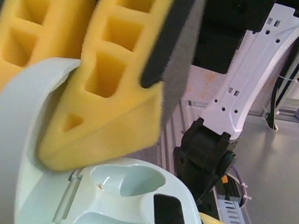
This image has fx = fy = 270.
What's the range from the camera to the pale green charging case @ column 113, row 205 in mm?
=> 73 mm
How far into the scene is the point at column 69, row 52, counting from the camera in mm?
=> 88 mm
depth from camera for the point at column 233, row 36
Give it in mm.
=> 116 mm
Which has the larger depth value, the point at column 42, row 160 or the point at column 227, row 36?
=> The point at column 227, row 36
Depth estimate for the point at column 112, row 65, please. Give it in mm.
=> 75 mm
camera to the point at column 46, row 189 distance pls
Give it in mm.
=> 72 mm
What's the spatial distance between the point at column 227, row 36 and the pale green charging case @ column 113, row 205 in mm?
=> 82 mm
